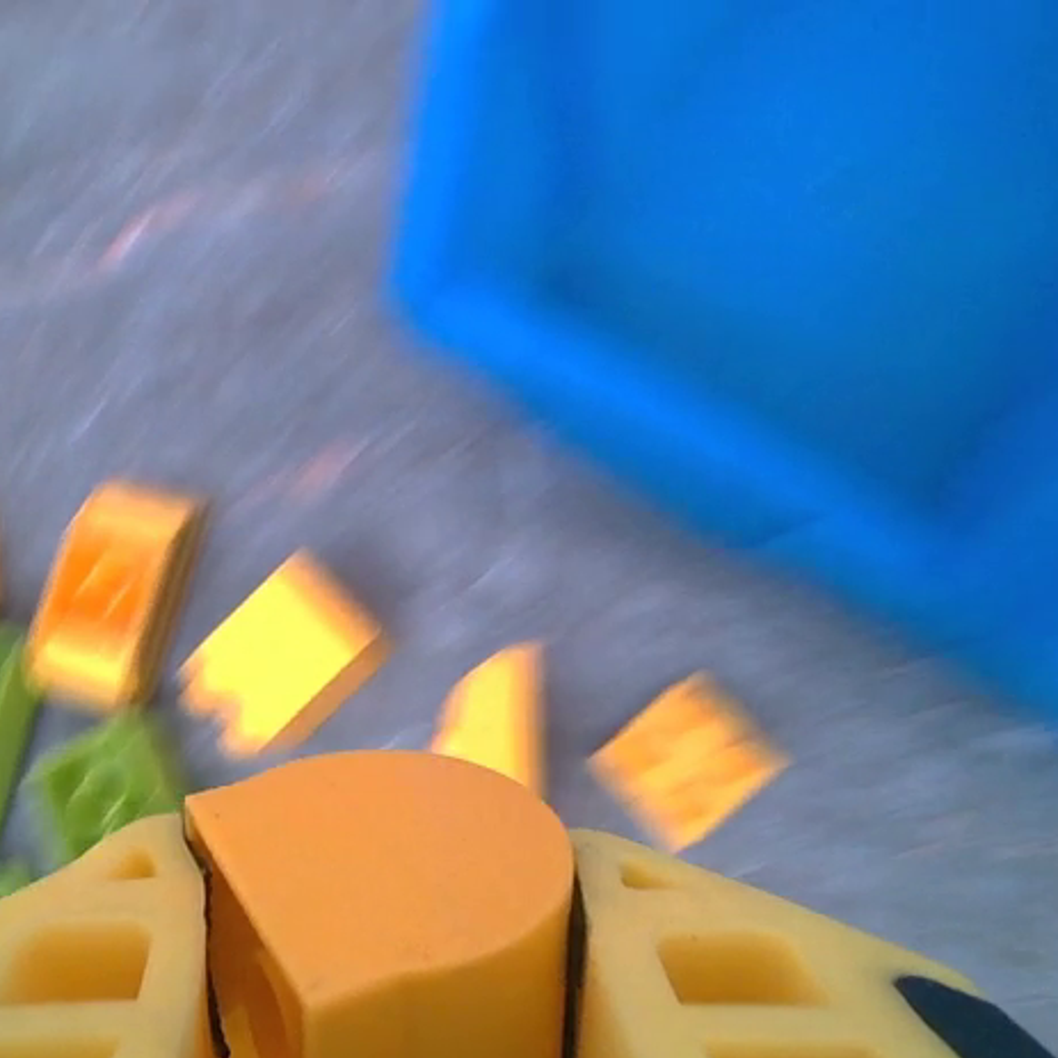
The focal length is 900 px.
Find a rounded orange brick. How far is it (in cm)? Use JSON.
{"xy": [385, 915], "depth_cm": 6.6}
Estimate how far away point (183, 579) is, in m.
0.271
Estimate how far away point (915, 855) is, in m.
0.222
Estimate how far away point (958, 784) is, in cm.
22.4
